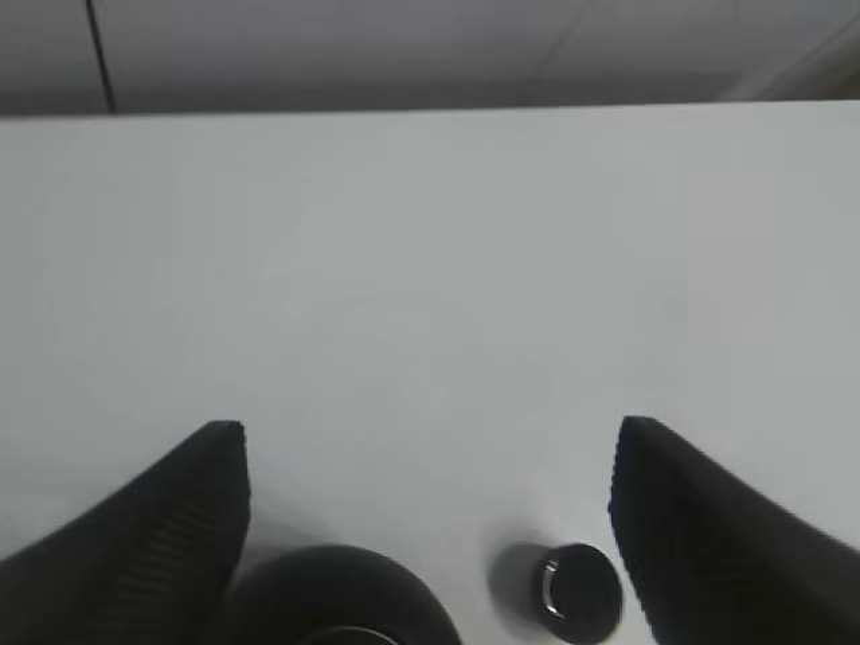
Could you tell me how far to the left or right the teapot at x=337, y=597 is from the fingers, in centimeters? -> Left by 3.6 cm
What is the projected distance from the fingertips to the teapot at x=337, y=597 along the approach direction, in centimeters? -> 11.8 cm
